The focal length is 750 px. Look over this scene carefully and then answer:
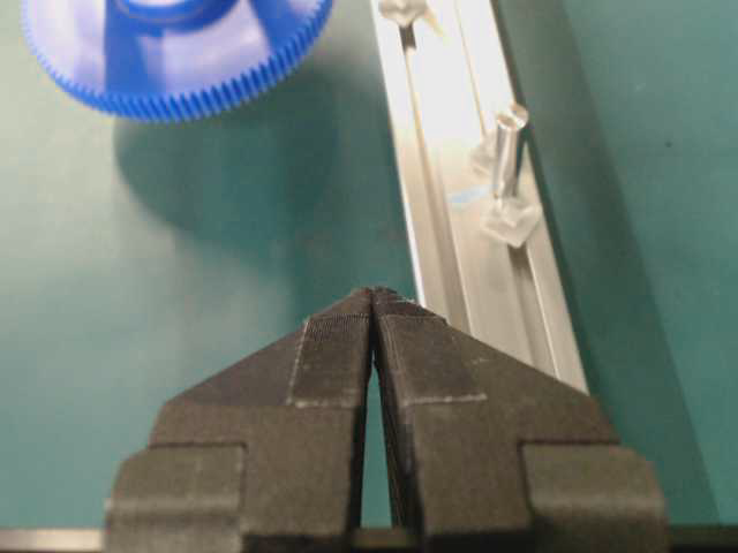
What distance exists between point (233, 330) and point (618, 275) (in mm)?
175

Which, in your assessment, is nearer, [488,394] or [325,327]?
[488,394]

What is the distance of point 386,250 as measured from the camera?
351 millimetres

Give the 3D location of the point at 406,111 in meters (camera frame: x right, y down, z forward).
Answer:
(0.020, -0.085, 0.358)

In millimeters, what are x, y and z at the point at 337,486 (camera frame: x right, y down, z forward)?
(-3, 22, 84)

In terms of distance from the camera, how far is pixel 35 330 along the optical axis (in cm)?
35.9

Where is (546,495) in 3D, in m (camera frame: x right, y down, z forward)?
(0.019, 0.022, 0.078)

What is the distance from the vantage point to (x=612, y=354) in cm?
31.7

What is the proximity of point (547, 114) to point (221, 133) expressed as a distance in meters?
0.167

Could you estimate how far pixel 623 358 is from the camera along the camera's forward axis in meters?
0.316

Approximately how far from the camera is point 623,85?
37.2cm

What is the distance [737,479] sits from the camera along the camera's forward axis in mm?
291

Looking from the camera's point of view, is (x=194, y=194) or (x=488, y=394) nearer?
(x=488, y=394)

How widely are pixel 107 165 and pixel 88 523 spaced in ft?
0.599

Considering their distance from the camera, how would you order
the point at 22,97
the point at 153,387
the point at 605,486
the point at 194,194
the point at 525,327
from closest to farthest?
the point at 605,486 < the point at 525,327 < the point at 153,387 < the point at 194,194 < the point at 22,97

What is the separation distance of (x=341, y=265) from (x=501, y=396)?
25.9 cm

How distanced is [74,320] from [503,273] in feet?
0.666

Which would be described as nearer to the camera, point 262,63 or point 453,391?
point 453,391

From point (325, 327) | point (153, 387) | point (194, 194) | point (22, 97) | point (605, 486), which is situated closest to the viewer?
point (605, 486)

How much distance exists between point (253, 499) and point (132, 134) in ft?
1.170

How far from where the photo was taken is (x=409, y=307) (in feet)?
0.455

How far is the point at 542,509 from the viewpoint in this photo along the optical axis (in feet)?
0.254

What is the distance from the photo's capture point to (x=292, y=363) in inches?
4.33
